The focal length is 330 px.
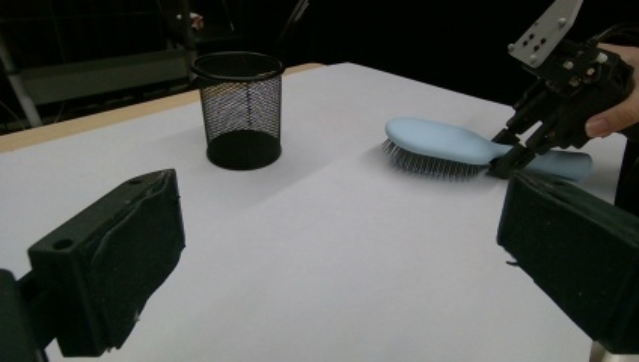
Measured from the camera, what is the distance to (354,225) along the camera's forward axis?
0.28m

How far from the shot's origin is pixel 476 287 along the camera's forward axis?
0.23m

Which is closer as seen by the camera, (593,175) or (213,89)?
(213,89)

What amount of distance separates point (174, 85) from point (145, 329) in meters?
2.23

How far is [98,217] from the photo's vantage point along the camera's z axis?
0.210 ft

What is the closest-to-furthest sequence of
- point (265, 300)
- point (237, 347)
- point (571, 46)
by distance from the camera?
point (237, 347) < point (265, 300) < point (571, 46)

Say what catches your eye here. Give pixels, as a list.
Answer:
- black mesh cup (237, 107)

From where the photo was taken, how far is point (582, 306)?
71 mm

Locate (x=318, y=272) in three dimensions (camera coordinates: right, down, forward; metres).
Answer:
(0.000, 0.066, 0.238)

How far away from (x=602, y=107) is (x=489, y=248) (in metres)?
0.16

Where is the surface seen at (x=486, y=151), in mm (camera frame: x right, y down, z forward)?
(173, -31, 338)

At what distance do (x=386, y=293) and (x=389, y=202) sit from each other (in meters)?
0.10

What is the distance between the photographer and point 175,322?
0.20 m

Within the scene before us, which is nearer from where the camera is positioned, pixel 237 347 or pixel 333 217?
pixel 237 347

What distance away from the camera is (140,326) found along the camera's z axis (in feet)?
0.64

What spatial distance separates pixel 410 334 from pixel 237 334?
10.6cm

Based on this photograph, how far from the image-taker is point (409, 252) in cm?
25.9

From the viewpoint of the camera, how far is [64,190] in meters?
0.30
